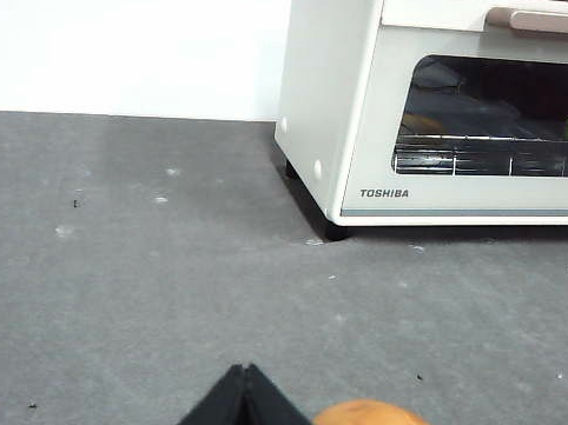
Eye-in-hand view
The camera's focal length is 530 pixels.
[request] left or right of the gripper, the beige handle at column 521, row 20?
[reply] right
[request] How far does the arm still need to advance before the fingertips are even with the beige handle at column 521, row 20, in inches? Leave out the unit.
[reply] 11
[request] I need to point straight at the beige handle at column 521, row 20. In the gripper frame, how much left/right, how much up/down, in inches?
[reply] 7 to the right, then 4 up
